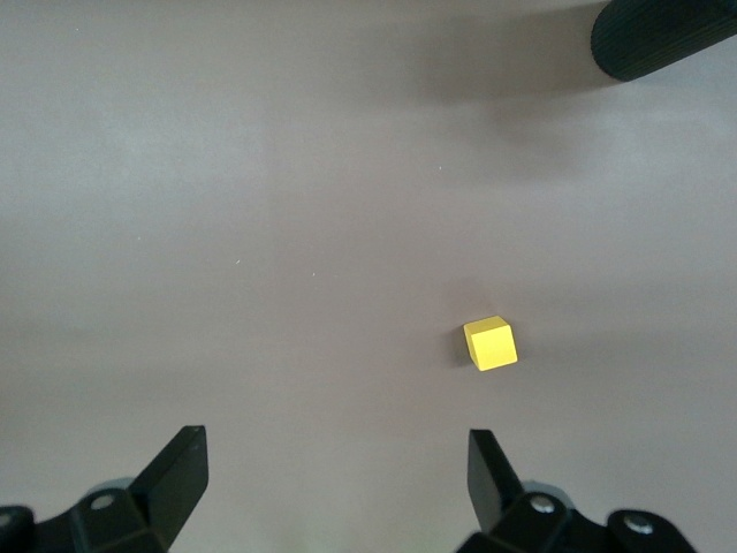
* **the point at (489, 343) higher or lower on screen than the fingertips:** higher
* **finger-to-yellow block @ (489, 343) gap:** 40.8 centimeters
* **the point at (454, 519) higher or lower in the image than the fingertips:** lower
